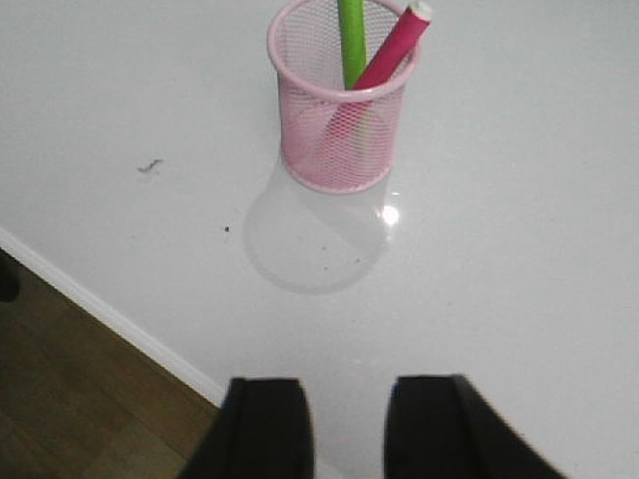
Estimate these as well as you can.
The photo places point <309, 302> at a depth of 40 cm.
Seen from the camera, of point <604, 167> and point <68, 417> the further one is point <68, 417>.
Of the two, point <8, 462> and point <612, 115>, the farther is point <8, 462>.
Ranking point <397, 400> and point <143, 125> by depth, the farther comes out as point <143, 125>.
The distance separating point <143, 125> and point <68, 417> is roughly 81 cm.
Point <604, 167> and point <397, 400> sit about 41 cm from each other.
